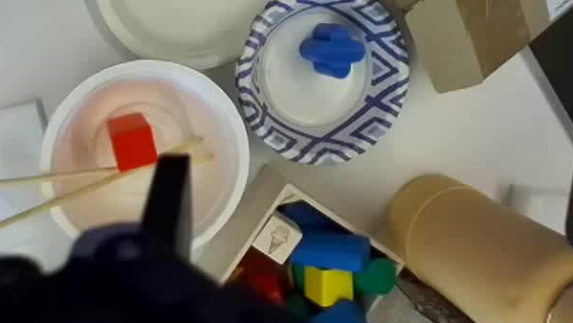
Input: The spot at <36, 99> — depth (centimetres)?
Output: 54.0 centimetres
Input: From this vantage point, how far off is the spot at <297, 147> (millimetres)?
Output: 585 millimetres
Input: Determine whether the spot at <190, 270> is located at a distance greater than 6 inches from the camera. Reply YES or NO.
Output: NO
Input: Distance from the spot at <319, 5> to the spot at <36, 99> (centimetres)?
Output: 24.1 centimetres
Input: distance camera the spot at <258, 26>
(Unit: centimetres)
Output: 55.2 centimetres
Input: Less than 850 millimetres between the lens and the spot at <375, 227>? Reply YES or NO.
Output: YES
